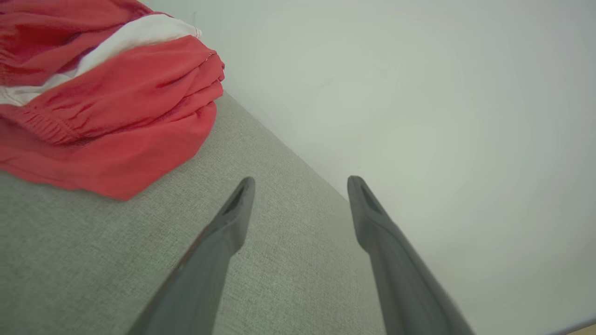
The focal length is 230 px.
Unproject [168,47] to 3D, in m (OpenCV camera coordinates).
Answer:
(-0.159, -0.159, 0.272)

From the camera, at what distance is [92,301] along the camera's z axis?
13.4 cm

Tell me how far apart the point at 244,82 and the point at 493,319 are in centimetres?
135.7

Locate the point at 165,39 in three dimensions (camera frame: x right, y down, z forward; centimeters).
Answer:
(-16.1, -16.8, 27.0)

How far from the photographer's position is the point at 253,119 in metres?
0.449

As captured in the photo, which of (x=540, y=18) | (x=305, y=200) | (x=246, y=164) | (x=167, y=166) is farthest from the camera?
(x=540, y=18)

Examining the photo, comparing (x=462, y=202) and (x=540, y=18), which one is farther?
(x=462, y=202)

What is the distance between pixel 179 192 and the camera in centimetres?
21.8

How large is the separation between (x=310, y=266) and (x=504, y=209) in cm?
76.4

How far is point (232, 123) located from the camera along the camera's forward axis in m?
0.371

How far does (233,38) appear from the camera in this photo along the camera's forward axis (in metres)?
0.530

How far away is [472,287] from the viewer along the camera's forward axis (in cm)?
85.8

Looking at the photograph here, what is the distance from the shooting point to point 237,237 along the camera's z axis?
0.087 metres

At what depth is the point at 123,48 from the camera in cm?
21.5

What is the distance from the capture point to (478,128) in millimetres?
593

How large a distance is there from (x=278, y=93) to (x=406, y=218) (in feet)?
1.807

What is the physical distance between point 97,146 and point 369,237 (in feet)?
0.656

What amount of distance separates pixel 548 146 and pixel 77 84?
3.188 feet

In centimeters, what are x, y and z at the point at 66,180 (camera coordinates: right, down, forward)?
(-15.9, 0.2, 14.9)

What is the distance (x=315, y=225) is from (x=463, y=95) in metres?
0.524

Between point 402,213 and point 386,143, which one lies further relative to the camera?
point 402,213

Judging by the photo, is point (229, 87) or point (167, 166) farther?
point (229, 87)

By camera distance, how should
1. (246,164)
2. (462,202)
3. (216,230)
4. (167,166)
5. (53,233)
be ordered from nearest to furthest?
(216,230)
(53,233)
(167,166)
(246,164)
(462,202)
